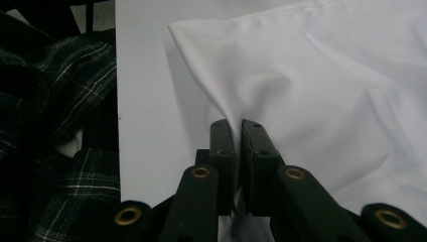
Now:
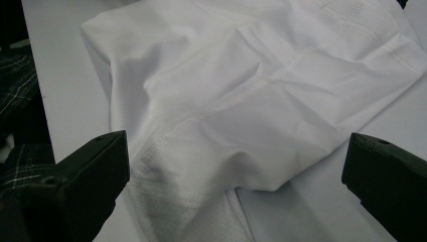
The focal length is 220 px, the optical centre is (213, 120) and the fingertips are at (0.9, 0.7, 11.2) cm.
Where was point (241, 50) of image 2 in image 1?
[367, 125]
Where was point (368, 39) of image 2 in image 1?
out of view
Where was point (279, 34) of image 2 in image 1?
[424, 115]
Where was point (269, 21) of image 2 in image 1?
[414, 92]
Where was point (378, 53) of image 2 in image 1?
out of view
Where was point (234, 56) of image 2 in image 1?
[357, 133]
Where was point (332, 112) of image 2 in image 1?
out of view
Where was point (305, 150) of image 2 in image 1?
out of view
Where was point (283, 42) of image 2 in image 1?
[425, 128]
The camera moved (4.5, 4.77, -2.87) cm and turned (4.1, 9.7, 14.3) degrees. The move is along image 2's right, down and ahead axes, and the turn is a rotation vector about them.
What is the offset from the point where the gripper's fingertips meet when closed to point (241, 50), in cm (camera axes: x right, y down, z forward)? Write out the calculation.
Same point in image 1: (367, 125)
Lens distortion: small
Without the rotation = (367, 125) rotated by (-4.1, -9.7, -14.3) degrees = (316, 109)
Disparity in x = 316 - 241 = 75 px
Pixels from centre = 316 - 213 = 103 px
Depth = (focal length · move right - pixels from centre · move ahead) / disparity = (220 · 4.5 - 103 · (-2.87)) / 75 = (990 - (-295.61)) / 75 = 1285.61 / 75 = 17.1 cm
Right of the camera = (x - centre x) · depth / focal length = (241 - 213) · 17.1 / 220 = 2.2 cm
Down from the camera = (y - centre y) · depth / focal length = (50 - 120) · 17.1 / 220 = -5.4 cm
Offset = (right, down, depth) - fingertips = (2.2, -5.4, 17.1) - (0.9, 0.7, 11.2) = (1.3, -6.1, 5.9) cm
Between the fingers? no
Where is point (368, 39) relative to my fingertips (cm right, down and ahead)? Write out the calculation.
Same point in image 1: out of view, so can't triangulate
Estimated depth ≈ 15.4 cm
Right of the camera ≈ 11.0 cm
Down from the camera ≈ -5.7 cm
Offset = (right, down, depth) - fingertips = (11.0, -5.7, 15.4) - (0.9, 0.7, 11.2) = (10.1, -6.4, 4.2) cm
Between the fingers? no
